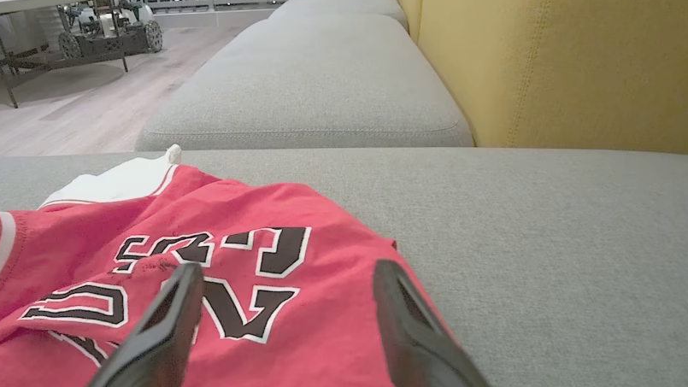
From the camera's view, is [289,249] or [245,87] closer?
[289,249]

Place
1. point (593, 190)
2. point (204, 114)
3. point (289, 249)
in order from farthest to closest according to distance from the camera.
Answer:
point (204, 114) > point (593, 190) > point (289, 249)

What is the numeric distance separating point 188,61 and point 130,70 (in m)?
0.363

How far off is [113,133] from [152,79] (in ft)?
2.778

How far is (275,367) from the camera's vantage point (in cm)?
19.9

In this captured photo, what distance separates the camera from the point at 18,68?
2484 millimetres

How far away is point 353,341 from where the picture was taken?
0.196m

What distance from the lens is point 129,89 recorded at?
6.902ft

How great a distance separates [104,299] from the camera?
0.208m

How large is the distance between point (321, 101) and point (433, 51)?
0.582 metres

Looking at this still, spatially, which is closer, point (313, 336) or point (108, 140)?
point (313, 336)

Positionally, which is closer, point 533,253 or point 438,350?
point 438,350

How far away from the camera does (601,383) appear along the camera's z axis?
22.2cm

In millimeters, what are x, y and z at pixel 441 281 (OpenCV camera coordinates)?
(62, 57, 277)

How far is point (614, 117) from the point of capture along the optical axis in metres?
0.609

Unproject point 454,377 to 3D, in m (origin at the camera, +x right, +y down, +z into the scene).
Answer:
(0.019, 0.032, 0.073)

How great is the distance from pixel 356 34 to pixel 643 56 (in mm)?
708

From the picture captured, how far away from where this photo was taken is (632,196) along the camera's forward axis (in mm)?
390

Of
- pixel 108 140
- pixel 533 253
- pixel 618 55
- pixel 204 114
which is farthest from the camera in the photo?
pixel 108 140

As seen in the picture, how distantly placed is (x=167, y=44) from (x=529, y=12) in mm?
3111

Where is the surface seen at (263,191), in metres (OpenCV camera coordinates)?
(-0.058, -0.001, 0.299)

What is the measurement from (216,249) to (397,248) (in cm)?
13.2

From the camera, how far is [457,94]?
84.4 centimetres
